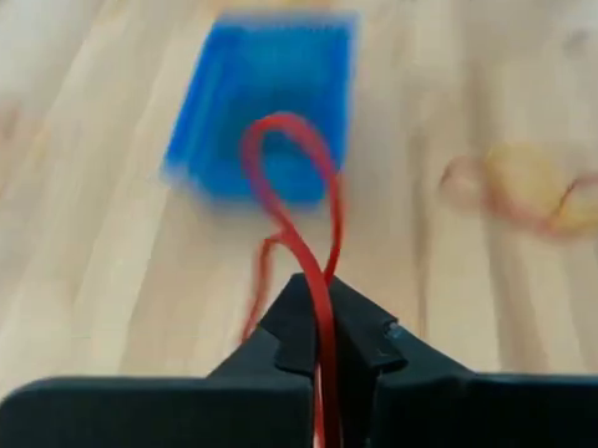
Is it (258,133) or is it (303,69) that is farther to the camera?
(303,69)

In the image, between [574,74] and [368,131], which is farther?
[574,74]

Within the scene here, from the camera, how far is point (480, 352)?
24.7cm

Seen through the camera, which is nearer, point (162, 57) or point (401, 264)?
point (401, 264)

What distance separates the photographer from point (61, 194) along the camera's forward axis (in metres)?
0.313

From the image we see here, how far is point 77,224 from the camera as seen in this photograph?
0.980 ft

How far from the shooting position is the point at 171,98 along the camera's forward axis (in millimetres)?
361

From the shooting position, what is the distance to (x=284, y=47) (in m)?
0.332

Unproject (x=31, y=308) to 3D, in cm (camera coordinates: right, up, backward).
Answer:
(-18.6, -5.8, -26.6)

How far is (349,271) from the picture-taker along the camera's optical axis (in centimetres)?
27.5

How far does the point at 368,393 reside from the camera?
61 millimetres

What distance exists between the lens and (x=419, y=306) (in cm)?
26.2

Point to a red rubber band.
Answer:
(289, 174)

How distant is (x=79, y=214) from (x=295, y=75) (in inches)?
8.36

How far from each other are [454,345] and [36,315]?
0.900 feet

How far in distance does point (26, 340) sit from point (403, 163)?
11.65 inches

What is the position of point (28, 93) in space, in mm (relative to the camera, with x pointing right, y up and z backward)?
(-262, 126, -372)

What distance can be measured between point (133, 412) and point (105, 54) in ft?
1.466
